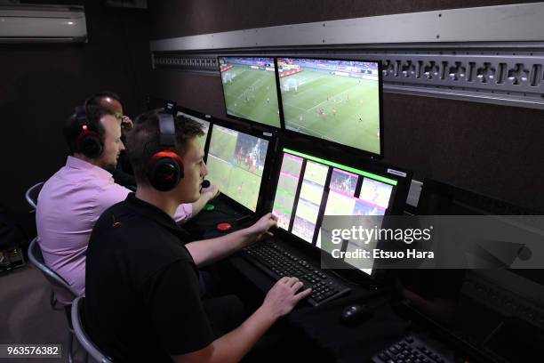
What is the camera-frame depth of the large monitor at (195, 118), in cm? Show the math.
Edge pixels: (177, 111), (205, 145)
Physical size across the line of sight ≈ 23.6 cm
Size in the image = √((205 − 177)² + (145 − 111)²) = 44 px
Focal length ≈ 410 px
Distance from the camera = focal length × physical size / size in the image = 410 × 23.6 / 44 = 219.9 cm
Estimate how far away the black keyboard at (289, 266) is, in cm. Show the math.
Edge pixels: (255, 243), (336, 298)
Physical size across the line of sight ≈ 33.3 cm
Size in the image = √((336 − 255)² + (298 − 243)²) = 98 px
Distance from the camera = focal length × physical size / size in the image = 410 × 33.3 / 98 = 139.3 cm
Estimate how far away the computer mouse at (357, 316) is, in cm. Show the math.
Edge pixels: (340, 314), (371, 314)
Physical size across the line of sight ≈ 8.4 cm
Size in the image = 371 − 340 = 31 px
Distance from the camera = focal length × physical size / size in the image = 410 × 8.4 / 31 = 111.1 cm
